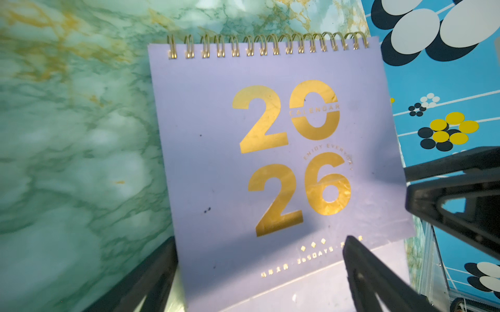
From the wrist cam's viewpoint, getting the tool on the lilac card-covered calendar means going up.
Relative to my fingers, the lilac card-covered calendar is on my right.
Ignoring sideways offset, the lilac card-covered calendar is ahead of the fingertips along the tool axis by 2.9 cm.
